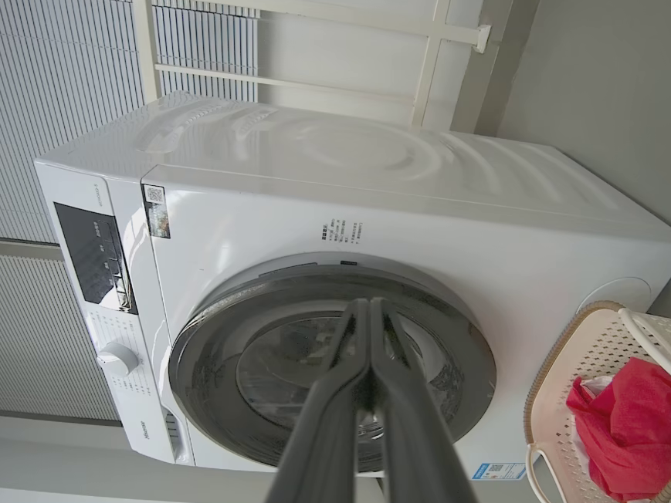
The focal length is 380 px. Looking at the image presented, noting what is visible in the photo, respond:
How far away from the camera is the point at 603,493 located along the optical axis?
1.608ft

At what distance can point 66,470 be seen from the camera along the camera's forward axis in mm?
1805

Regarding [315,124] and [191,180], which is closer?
[191,180]

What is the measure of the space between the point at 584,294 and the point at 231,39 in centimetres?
128.6

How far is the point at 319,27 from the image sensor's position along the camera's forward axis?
1.269m

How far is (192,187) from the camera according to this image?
44.5 cm

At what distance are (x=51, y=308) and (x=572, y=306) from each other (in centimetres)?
206.6

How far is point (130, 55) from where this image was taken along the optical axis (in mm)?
1345

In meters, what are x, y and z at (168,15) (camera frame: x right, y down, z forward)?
(-0.532, -0.750, 1.273)

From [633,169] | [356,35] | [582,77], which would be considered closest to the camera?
[633,169]

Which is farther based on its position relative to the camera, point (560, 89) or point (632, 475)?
point (560, 89)

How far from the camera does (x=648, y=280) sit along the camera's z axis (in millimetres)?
496

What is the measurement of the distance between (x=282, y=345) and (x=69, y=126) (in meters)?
1.372

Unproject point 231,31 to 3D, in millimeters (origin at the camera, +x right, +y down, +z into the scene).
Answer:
(-337, -708, 1282)

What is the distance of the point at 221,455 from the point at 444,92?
1.294m

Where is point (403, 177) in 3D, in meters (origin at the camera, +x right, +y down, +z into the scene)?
(0.097, -0.106, 0.556)

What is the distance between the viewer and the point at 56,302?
5.735 ft

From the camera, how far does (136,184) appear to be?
0.441 m

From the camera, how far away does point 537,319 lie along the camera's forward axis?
52.9 centimetres

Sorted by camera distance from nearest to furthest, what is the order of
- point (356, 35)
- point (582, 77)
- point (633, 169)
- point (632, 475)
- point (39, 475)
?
1. point (632, 475)
2. point (633, 169)
3. point (582, 77)
4. point (356, 35)
5. point (39, 475)

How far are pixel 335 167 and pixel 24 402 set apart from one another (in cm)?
246.1

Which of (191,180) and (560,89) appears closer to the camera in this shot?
(191,180)

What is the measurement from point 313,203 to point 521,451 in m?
0.648
